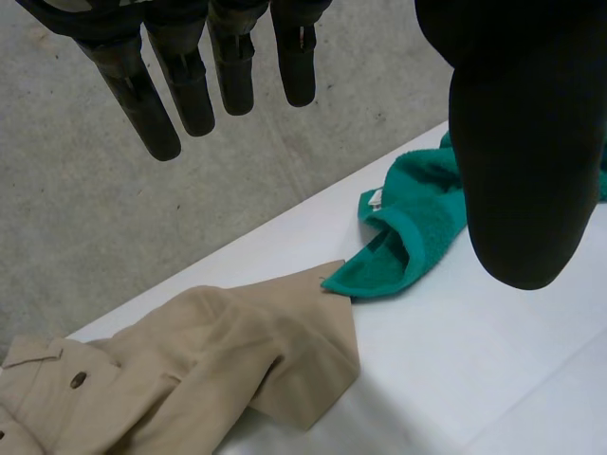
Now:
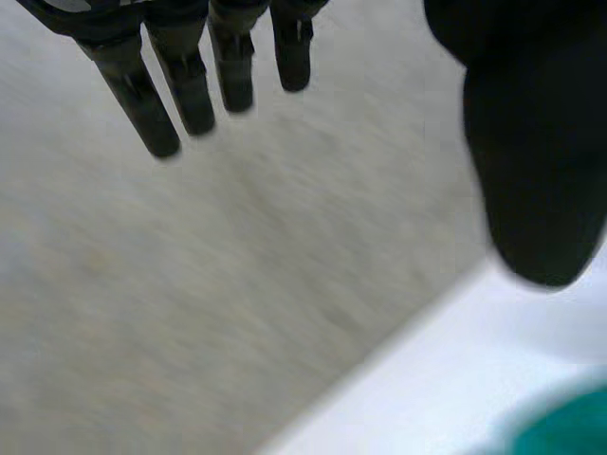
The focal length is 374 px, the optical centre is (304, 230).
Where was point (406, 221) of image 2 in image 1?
[377, 55]
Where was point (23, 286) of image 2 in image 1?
out of view
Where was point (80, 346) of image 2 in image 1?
[21, 122]
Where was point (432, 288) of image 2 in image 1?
[389, 130]
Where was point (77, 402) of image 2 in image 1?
[22, 178]
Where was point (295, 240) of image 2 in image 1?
[259, 51]
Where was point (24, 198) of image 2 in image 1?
out of view
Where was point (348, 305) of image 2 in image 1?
[304, 131]
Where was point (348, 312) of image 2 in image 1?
[303, 137]
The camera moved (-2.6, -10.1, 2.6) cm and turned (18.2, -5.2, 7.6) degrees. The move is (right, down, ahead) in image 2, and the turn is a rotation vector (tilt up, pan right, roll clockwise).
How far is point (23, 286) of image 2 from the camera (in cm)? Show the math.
In image 1: out of view, so can't triangulate
Depth by eye ≈ 54.9 cm
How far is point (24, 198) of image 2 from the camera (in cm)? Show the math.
In image 1: out of view, so can't triangulate
Depth by eye ≈ 56.5 cm
